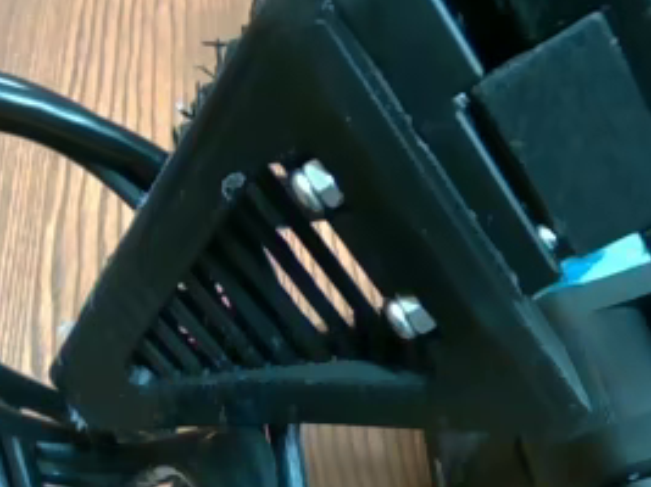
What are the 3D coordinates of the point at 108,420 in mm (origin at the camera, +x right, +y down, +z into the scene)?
(-36, 29, 126)

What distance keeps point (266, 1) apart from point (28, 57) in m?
0.475

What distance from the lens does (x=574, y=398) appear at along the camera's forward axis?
97 millimetres

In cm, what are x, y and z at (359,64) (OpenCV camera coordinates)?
(0.3, -1.8, 8.3)

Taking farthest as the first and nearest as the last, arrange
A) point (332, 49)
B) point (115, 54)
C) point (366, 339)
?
point (115, 54) > point (366, 339) > point (332, 49)

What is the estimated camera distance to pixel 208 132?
0.093 meters

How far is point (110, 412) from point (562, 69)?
0.085m

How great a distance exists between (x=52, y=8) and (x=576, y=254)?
0.527 meters

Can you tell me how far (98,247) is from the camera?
17.13 inches

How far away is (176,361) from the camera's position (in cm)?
12.0

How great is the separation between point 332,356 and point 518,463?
0.702 ft

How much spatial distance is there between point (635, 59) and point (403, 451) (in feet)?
1.135

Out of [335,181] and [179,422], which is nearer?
[335,181]

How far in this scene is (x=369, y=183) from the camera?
9.0cm

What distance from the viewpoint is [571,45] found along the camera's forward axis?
0.279 ft

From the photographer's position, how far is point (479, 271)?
0.091 metres

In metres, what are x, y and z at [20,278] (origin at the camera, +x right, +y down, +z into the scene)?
(-0.161, 0.019, 0.410)

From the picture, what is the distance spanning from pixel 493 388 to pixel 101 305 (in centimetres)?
5.7

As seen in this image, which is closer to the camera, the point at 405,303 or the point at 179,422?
the point at 405,303

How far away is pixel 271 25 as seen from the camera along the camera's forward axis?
83mm

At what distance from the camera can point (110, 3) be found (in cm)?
56.4

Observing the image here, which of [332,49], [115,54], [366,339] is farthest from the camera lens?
[115,54]

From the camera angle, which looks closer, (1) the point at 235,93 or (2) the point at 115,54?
(1) the point at 235,93
